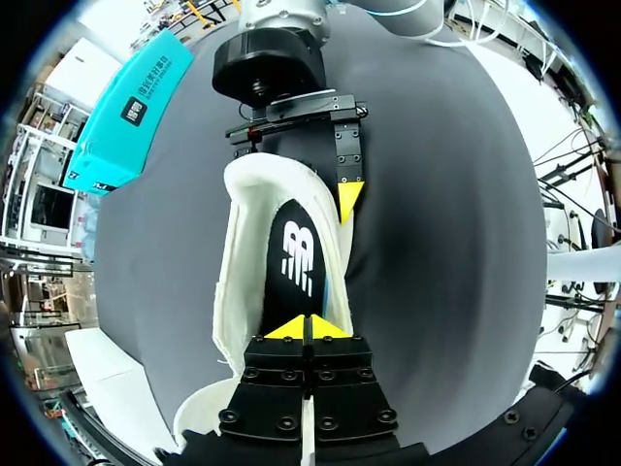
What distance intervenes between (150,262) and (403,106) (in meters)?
0.431

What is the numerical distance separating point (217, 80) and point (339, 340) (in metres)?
0.170

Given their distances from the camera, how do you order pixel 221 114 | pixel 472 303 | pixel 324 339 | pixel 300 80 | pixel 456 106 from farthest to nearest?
pixel 221 114
pixel 456 106
pixel 472 303
pixel 300 80
pixel 324 339

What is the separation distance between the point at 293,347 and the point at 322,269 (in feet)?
0.275

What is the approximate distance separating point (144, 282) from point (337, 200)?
33.5 centimetres

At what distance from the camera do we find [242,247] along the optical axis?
0.141m

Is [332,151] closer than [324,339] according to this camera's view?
No

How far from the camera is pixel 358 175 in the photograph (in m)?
0.149

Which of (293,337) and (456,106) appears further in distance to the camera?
(456,106)

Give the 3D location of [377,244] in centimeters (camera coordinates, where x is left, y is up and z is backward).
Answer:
(-6.6, -0.6, -18.9)

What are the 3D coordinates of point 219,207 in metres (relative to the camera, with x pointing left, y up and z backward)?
(0.110, 0.038, -0.235)

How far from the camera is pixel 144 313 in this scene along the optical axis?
10.11 inches

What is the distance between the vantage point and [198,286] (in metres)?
0.232

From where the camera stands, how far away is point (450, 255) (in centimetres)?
17.0

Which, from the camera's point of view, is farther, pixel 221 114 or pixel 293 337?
pixel 221 114

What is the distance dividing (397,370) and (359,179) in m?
0.193

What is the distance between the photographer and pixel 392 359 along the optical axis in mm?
172

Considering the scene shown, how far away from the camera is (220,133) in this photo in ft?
0.829

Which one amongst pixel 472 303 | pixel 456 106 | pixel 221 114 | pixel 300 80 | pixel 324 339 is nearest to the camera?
pixel 324 339

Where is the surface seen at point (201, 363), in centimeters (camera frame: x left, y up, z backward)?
(15.2, -17.8, -22.1)

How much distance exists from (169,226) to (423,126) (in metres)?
0.369

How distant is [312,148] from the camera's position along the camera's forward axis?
0.216 m

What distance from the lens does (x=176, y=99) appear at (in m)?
0.311
